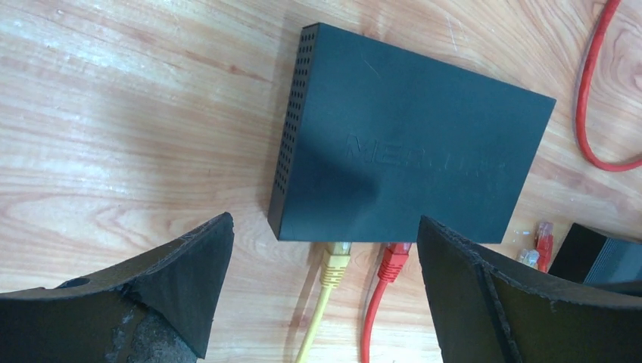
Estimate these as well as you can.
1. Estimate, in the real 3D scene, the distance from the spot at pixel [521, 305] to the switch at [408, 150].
Between the spot at pixel [521, 305] and the switch at [408, 150], the distance is 4.2 inches.
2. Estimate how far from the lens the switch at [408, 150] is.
From where the picture was taken, the switch at [408, 150] is about 6.7 inches away.
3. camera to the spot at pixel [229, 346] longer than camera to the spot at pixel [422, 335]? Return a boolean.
false
